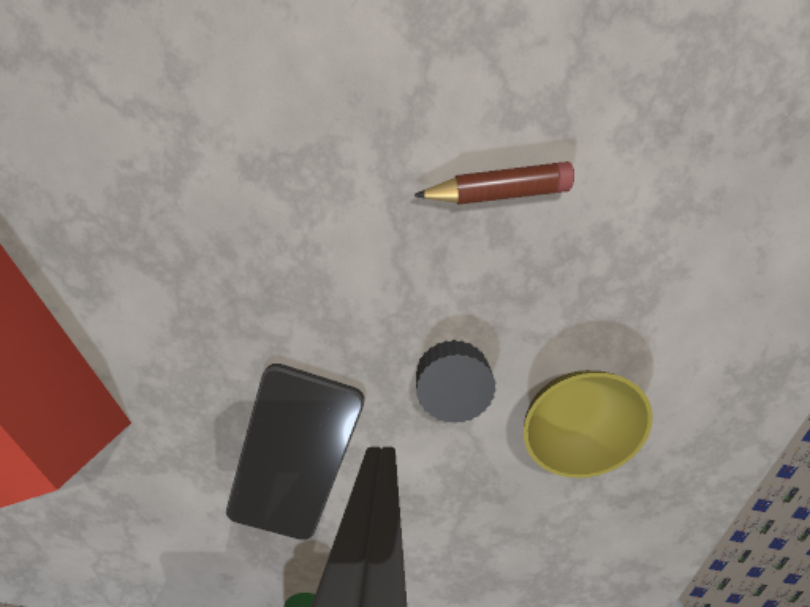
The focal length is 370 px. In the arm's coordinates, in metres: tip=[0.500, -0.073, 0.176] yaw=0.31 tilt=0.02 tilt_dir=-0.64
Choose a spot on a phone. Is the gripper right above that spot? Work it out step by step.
Phone: at (293, 451)
Spot straight below the gripper: (397, 294)
Offset right in the picture ≈ -0.083 m
Offset up in the picture ≈ -0.121 m
Picture right, in the arm's axes = (cos(yaw), sin(yaw)) = (cos(0.31), sin(0.31)) = (0.952, 0.305)
Picture up, in the arm's axes = (-sin(yaw), cos(yaw)) = (-0.305, 0.952)
Move = offset right × picture right + offset up × picture up = -0.083 × (0.952, 0.305) + (-0.121) × (-0.305, 0.952) = (-0.042, -0.141) m
Target = tip + move = (0.500, -0.073) + (-0.042, -0.141) = (0.458, -0.214) m
Length of the move = √((-0.042)² + (-0.141)²) = 0.147 m
Lined up (within 0.02 m)? 0.147 ≥ 0.02, so no
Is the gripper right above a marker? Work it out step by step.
Marker: at (503, 184)
Spot straight below the gripper: (397, 294)
Offset right in the picture ≈ 0.062 m
Offset up in the picture ≈ 0.069 m
Picture right, in the arm's axes = (cos(yaw), sin(yaw)) = (cos(0.31), sin(0.31)) = (0.952, 0.305)
Picture up, in the arm's axes = (-sin(yaw), cos(yaw)) = (-0.305, 0.952)
Move = offset right × picture right + offset up × picture up = 0.062 × (0.952, 0.305) + 0.069 × (-0.305, 0.952) = (0.038, 0.085) m
Target = tip + move = (0.500, -0.073) + (0.038, 0.085) = (0.538, 0.012) m
Length of the move = √(0.038² + 0.085²) = 0.093 m
Lined up (within 0.02 m)? 0.093 ≥ 0.02, so no
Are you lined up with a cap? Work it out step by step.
Cap: at (454, 381)
Spot straight below the gripper: (397, 294)
Offset right in the picture ≈ 0.036 m
Offset up in the picture ≈ -0.054 m
Picture right, in the arm's axes = (cos(yaw), sin(yaw)) = (cos(0.31), sin(0.31)) = (0.952, 0.305)
Picture up, in the arm's axes = (-sin(yaw), cos(yaw)) = (-0.305, 0.952)
Move = offset right × picture right + offset up × picture up = 0.036 × (0.952, 0.305) + (-0.054) × (-0.305, 0.952) = (0.051, -0.040) m
Target = tip + move = (0.500, -0.073) + (0.051, -0.040) = (0.551, -0.113) m
Length of the move = √(0.051² + (-0.040)²) = 0.065 m
Lined up (within 0.02 m)? 0.065 ≥ 0.02, so no
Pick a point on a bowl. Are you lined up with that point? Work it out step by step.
Bowl: at (587, 424)
Spot straight below the gripper: (397, 294)
Offset right in the picture ≈ 0.138 m
Offset up in the picture ≈ -0.102 m
Picture right, in the arm's axes = (cos(yaw), sin(yaw)) = (cos(0.31), sin(0.31)) = (0.952, 0.305)
Picture up, in the arm's axes = (-sin(yaw), cos(yaw)) = (-0.305, 0.952)
Move = offset right × picture right + offset up × picture up = 0.138 × (0.952, 0.305) + (-0.102) × (-0.305, 0.952) = (0.162, -0.055) m
Target = tip + move = (0.500, -0.073) + (0.162, -0.055) = (0.662, -0.128) m
Length of the move = √(0.162² + (-0.055)²) = 0.171 m
Lined up (within 0.02 m)? 0.171 ≥ 0.02, so no
